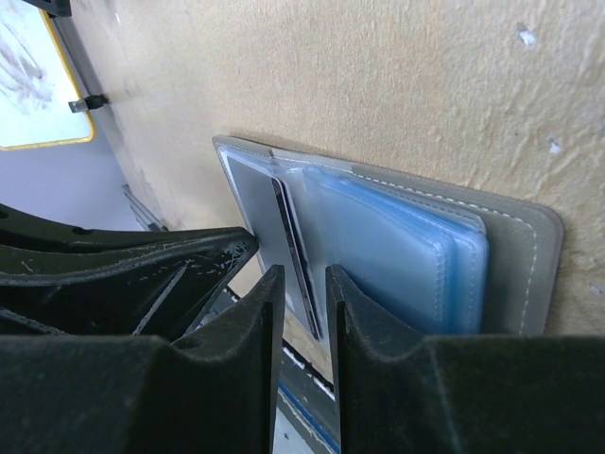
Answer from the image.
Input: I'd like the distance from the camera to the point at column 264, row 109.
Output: 14.8 cm
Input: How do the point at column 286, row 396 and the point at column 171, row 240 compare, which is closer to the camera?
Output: the point at column 171, row 240
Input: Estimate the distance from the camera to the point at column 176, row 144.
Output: 28.1 cm
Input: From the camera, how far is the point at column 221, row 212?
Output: 25.7 cm
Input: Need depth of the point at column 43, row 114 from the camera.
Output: 47.8 cm
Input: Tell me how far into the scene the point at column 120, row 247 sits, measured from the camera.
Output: 17.1 cm
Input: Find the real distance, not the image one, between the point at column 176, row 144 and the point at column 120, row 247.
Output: 13.3 cm
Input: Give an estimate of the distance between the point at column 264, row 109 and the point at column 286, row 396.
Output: 24.3 cm
